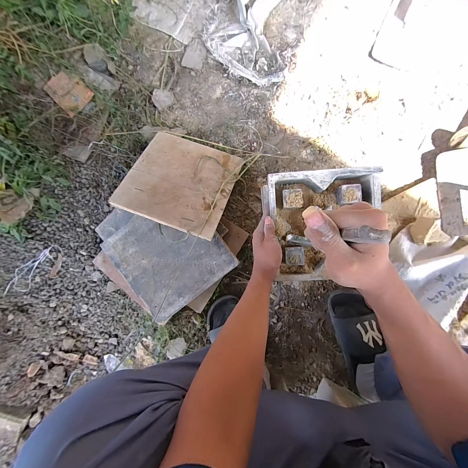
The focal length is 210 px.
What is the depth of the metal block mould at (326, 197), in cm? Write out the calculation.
Endpoints: (262, 205), (382, 205)
True span ≈ 25.9 cm
Span in pixels = 382 − 262 = 120 px
Distance from the camera = focal length × true span / span in pixels = 210 × 25.9 / 120 = 45.3 cm
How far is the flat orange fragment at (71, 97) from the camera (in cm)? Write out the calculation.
Endpoints: (52, 76), (84, 107)
True span ≈ 11.6 cm
Span in pixels = √((84 − 52)² + (107 − 76)²) = 45 px
Distance from the camera = focal length × true span / span in pixels = 210 × 11.6 / 45 = 54.1 cm
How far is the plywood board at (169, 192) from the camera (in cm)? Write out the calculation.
Endpoints: (132, 166), (228, 200)
True span ≈ 24.8 cm
Span in pixels = √((228 − 132)² + (200 − 166)²) = 102 px
Distance from the camera = focal length × true span / span in pixels = 210 × 24.8 / 102 = 51.1 cm
